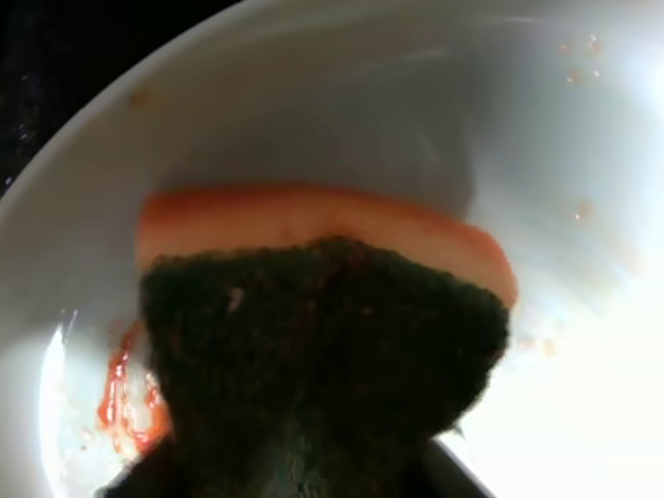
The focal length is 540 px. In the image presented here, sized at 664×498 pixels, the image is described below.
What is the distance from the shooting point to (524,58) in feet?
0.30

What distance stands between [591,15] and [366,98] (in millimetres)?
38

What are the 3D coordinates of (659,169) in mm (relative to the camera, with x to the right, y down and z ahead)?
(62, -15, 105)

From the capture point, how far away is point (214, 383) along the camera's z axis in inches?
2.96

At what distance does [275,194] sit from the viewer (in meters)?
0.09

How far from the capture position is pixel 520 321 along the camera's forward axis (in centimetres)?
11.2

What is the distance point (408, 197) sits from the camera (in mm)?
98

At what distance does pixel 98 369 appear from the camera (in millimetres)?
97

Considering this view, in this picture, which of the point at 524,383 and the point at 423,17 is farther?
the point at 524,383

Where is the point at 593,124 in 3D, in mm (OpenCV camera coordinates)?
(47, -22, 99)

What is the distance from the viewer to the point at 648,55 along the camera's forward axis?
0.09 m

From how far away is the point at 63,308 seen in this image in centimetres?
9.1

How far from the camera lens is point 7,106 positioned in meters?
0.08

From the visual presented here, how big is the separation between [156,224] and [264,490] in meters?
0.04

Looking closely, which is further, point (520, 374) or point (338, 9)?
point (520, 374)

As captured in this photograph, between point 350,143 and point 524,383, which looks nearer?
point 350,143

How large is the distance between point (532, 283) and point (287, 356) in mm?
58

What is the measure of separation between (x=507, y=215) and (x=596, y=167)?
0.02 m

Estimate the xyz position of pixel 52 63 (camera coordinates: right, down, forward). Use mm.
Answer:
(-45, -30, 83)

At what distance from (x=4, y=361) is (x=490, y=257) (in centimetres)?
8.9

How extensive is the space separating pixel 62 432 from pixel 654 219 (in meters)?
0.12
